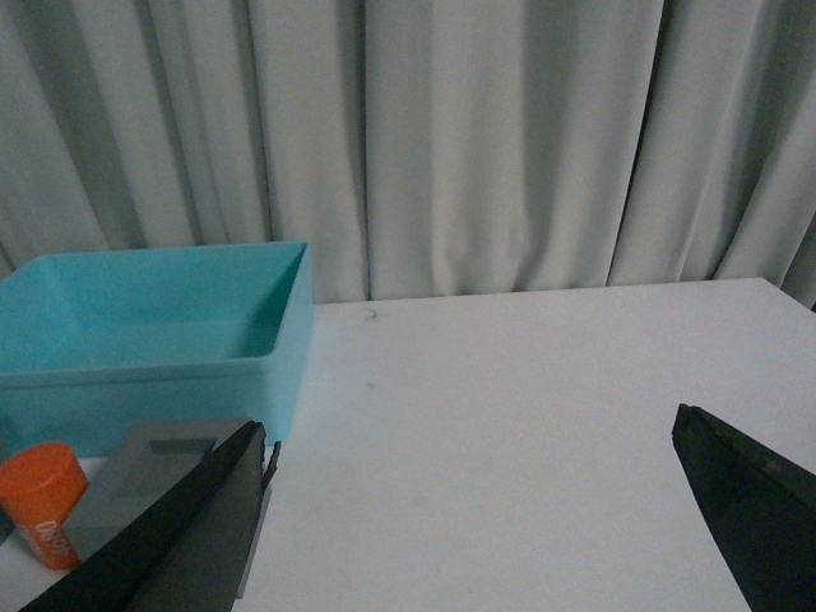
Relative to my fingertips, how far to the side is the orange cylinder in centimeters? Positive means left.
24.6
Estimate the distance from the camera to the orange cylinder. Measure in centimeters.
32.7
